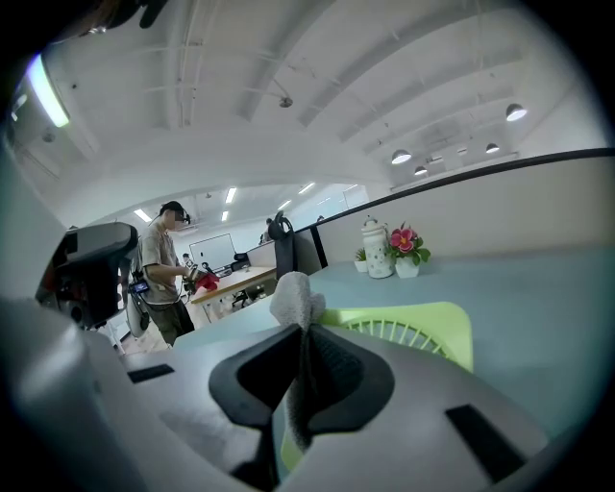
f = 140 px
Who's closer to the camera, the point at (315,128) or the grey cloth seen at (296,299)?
The grey cloth seen at (296,299)
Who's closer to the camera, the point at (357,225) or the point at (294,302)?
The point at (294,302)
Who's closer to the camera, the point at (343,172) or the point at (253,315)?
The point at (253,315)
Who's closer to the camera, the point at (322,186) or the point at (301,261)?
The point at (301,261)
